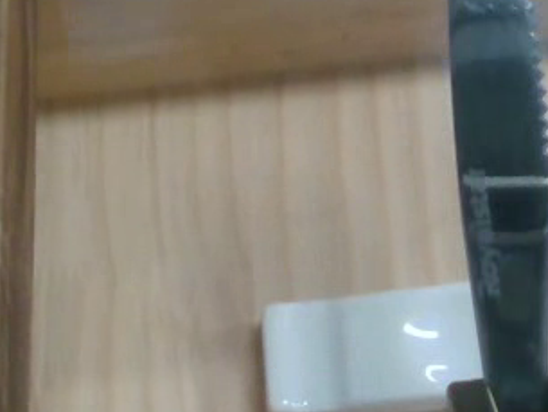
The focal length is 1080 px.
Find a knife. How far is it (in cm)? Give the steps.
Pixel: (496, 76)
Edge pixels: (456, 127), (545, 120)
Size in pixels = √((545 - 456)² + (127 - 120)²) = 89 px
Real size ≈ 1.3 cm
Distance from the camera = focal length × real size / size in pixels = 1080 × 1.3 / 89 = 15.8 cm
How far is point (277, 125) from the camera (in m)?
0.330
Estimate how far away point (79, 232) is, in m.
0.327
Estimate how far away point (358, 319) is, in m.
0.292
